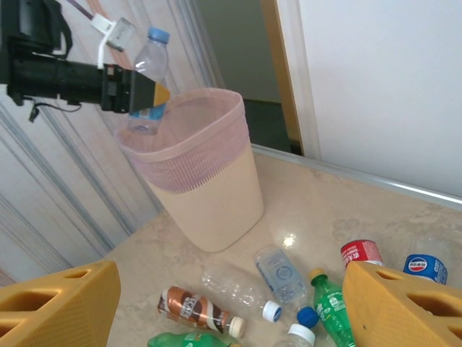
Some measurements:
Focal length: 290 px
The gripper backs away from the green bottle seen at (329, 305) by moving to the left.
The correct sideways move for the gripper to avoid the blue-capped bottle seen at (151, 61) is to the right.
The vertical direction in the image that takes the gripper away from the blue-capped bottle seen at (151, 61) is down.
